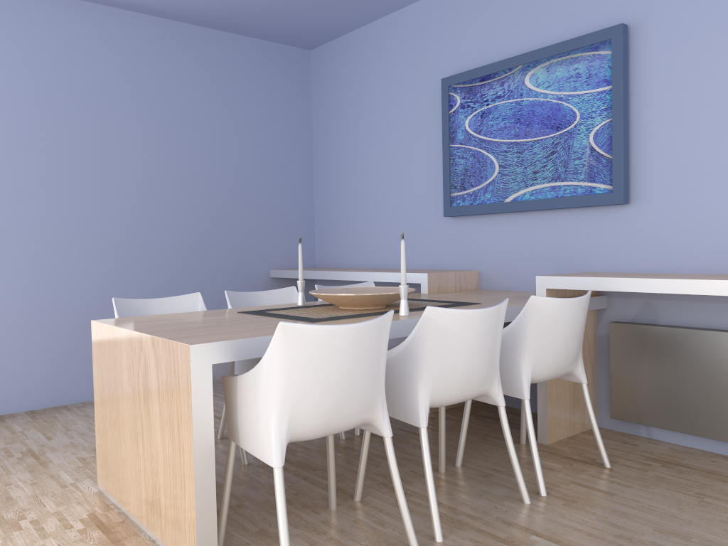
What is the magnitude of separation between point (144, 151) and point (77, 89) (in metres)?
0.58

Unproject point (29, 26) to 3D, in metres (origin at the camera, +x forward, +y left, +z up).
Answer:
(4.02, 2.14, 1.57)

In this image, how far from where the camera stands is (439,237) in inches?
169

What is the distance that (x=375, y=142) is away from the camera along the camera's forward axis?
4.78 m

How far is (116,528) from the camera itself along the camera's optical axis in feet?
7.50

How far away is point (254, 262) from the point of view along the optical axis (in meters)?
5.07

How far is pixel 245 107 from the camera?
500 centimetres

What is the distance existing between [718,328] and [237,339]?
2.25 metres

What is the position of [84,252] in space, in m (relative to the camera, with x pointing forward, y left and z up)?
(4.25, 1.89, 0.14)

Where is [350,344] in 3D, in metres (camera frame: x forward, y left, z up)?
(1.89, 0.04, -0.21)

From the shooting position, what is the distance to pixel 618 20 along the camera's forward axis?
10.6 feet

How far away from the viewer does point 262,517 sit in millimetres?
2352

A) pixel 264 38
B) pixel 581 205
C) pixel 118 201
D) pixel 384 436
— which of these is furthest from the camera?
pixel 264 38

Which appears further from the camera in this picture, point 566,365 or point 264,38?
point 264,38

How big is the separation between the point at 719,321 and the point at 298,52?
3.85 metres

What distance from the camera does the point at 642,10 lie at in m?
3.15

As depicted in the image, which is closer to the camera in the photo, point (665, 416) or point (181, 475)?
point (181, 475)

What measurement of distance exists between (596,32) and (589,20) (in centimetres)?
15

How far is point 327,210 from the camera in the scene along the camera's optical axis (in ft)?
17.4

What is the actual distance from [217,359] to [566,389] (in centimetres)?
201

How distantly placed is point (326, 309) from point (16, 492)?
152 cm

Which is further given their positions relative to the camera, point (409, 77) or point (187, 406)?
point (409, 77)

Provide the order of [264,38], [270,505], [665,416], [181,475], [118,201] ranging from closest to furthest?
[181,475] < [270,505] < [665,416] < [118,201] < [264,38]
